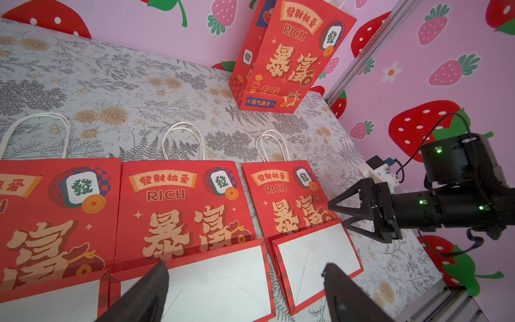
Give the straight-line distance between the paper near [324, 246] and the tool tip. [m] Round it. 0.33 m, roughly.
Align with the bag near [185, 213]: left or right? It's left for the bag near [185, 213].
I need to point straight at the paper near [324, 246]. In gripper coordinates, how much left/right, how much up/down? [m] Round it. You'd move 0.15 m to the right and 0.21 m down.
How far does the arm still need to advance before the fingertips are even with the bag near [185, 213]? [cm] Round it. Still 17 cm.
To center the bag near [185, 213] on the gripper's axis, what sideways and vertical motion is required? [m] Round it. The sideways and vertical offset from the gripper's axis to the bag near [185, 213] is 0.11 m to the left and 0.11 m down.
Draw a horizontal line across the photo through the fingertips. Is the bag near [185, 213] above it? Yes.
